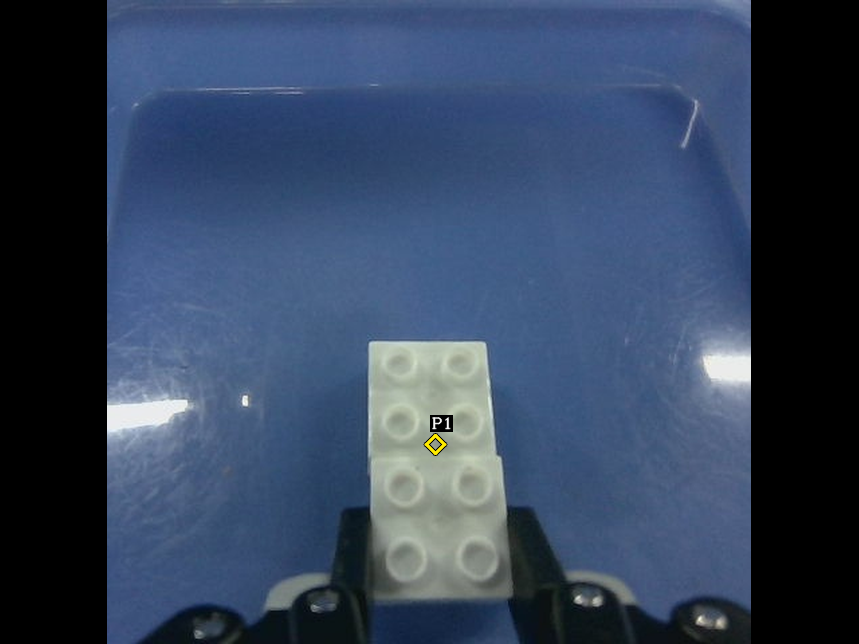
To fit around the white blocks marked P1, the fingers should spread 32 millimeters.
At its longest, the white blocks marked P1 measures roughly 63 millimeters.
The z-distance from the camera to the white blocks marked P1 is 154 millimeters.
